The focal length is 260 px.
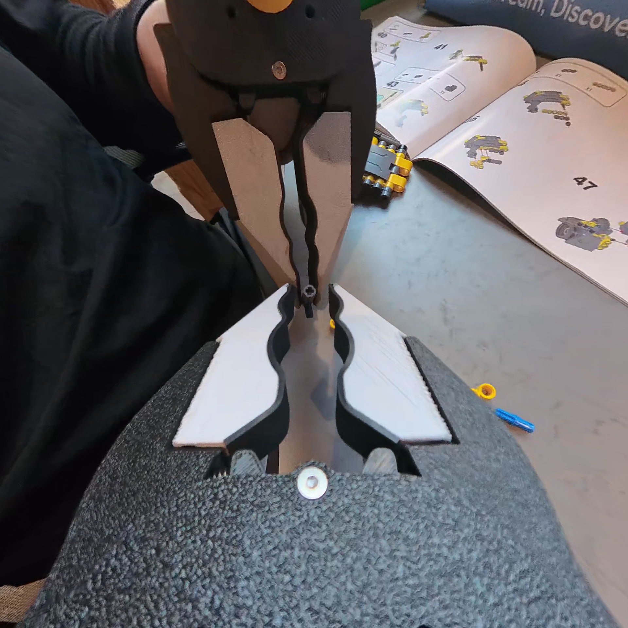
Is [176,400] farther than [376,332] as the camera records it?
No

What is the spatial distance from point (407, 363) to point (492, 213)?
0.16m

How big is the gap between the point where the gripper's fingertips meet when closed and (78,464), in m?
0.18

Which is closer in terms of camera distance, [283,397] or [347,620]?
[347,620]

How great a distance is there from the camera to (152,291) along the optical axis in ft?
0.63

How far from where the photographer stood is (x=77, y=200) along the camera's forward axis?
18.3 centimetres

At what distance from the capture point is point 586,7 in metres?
0.18

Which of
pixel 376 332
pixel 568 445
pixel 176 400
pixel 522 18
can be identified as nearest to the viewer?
pixel 176 400

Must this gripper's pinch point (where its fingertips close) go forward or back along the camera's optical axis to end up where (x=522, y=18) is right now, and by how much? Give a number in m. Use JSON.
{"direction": "forward", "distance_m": 0.064}

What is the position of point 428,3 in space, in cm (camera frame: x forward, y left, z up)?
(27.4, -11.9, 32.3)

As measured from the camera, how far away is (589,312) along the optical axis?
145 mm

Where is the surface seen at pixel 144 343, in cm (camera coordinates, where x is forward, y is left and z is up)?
(18.0, 11.6, -2.0)

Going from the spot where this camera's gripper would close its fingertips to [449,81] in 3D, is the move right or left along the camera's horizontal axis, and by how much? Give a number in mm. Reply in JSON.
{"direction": "right", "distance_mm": 111}

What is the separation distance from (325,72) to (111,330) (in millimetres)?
184

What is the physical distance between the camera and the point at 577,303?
0.15 meters

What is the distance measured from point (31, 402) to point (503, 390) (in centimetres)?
25.9

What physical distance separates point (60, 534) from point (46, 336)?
0.484ft

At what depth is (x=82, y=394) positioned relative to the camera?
0.508 feet

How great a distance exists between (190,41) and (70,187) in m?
0.15

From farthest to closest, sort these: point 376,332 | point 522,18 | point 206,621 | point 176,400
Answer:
point 522,18 → point 376,332 → point 176,400 → point 206,621

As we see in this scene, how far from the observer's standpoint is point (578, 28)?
193 millimetres

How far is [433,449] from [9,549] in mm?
270

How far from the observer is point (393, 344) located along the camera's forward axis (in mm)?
94

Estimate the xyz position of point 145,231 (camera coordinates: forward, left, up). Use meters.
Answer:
(0.207, 0.132, 0.065)

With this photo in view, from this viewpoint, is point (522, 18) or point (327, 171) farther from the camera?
point (522, 18)

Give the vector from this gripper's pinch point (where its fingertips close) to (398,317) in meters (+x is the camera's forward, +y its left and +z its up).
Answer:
(0.018, -0.055, -0.016)

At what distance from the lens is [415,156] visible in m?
0.21
